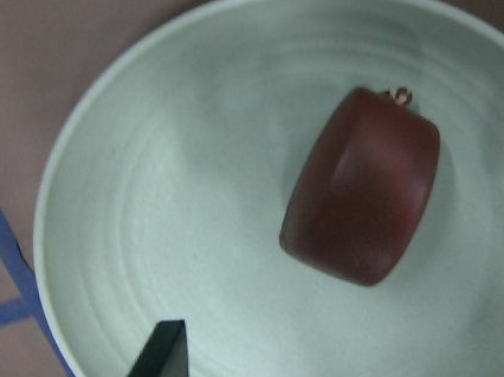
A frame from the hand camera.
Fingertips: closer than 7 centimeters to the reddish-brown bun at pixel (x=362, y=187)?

Yep.

